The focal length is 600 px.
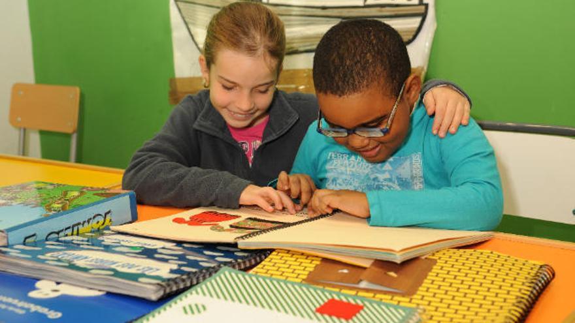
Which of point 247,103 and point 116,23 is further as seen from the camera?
point 116,23

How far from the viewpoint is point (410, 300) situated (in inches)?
24.5

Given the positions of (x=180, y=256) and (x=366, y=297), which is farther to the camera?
(x=180, y=256)

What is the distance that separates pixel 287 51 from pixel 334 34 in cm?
136

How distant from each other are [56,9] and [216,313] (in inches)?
113

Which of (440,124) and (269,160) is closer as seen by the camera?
(440,124)

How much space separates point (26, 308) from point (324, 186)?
2.33ft

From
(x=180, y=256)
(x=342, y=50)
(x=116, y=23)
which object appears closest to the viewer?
(x=180, y=256)

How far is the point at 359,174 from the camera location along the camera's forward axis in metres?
1.18

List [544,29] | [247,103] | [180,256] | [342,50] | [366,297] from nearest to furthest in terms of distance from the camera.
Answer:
[366,297]
[180,256]
[342,50]
[247,103]
[544,29]

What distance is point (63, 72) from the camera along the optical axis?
10.2 ft

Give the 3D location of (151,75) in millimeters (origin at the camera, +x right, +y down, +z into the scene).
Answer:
(-636, -405, 2828)

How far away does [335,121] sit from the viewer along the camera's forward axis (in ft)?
3.33

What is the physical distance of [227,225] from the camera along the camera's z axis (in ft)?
3.10

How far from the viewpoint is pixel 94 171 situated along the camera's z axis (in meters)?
1.52

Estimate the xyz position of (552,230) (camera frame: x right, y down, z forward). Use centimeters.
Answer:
(88, 23, 200)

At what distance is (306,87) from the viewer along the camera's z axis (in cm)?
236

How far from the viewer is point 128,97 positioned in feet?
9.59

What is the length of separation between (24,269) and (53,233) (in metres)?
0.12

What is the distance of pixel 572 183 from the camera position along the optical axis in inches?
57.9

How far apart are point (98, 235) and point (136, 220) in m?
0.15

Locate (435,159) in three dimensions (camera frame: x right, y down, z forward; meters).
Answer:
(0.27, 0.00, 1.11)

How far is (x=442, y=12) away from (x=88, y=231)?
1570 mm
